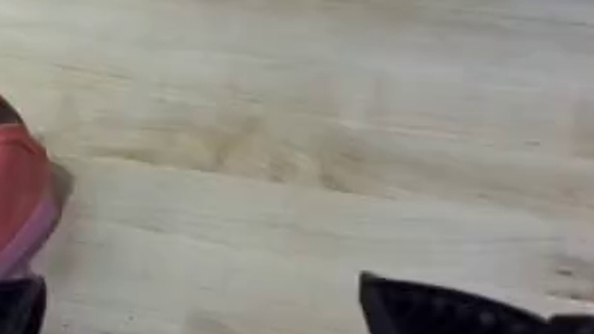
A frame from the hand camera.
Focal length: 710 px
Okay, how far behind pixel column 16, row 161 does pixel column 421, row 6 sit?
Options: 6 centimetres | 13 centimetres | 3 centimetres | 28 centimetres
13 centimetres
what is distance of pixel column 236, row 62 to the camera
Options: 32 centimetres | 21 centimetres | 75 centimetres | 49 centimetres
49 centimetres
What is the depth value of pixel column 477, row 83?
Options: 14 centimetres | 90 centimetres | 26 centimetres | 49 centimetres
49 centimetres
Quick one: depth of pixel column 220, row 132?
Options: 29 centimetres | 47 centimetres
47 centimetres
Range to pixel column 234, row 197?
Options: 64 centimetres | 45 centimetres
45 centimetres
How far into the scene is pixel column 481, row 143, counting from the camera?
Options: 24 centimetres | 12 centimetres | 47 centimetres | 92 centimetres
47 centimetres
